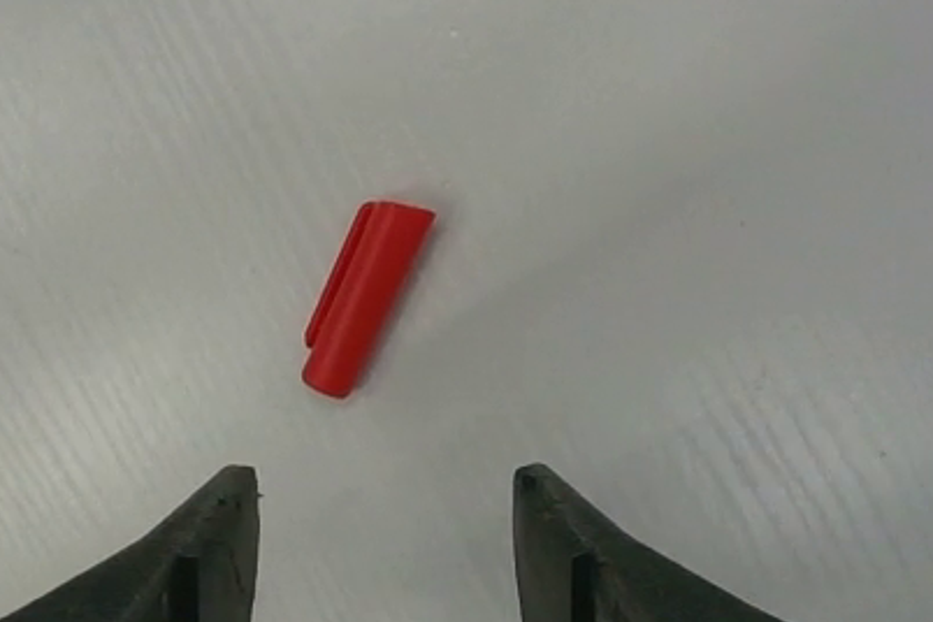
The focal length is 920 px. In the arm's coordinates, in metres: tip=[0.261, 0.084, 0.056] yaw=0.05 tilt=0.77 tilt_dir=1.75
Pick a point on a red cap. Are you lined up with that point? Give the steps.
Red cap: at (388, 230)
Going straight down, the gripper lands at: (413, 435)
Error right in the picture ≈ -0.003 m
Error up in the picture ≈ 0.042 m
Picture right, in the arm's axes = (cos(yaw), sin(yaw)) = (cos(0.05), sin(0.05)) = (0.999, 0.050)
Picture up, in the arm's axes = (-sin(yaw), cos(yaw)) = (-0.050, 0.999)
Move = error right × picture right + error up × picture up = -0.003 × (0.999, 0.050) + 0.042 × (-0.050, 0.999) = (-0.005, 0.042) m
Target = tip + move = (0.261, 0.084) + (-0.005, 0.042) = (0.256, 0.126) m
Length of the move = √((-0.005)² + 0.042²) = 0.042 m
Lined up (within 0.02 m)? 0.042 ≥ 0.02, so no
